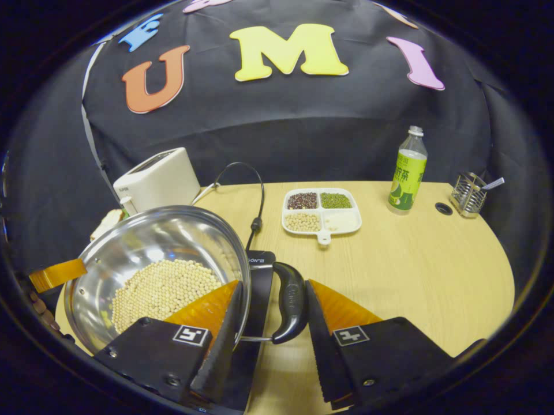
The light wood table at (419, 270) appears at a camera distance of 0.229m.
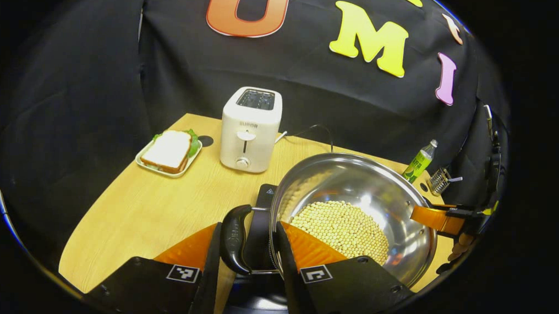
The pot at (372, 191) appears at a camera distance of 0.272m.
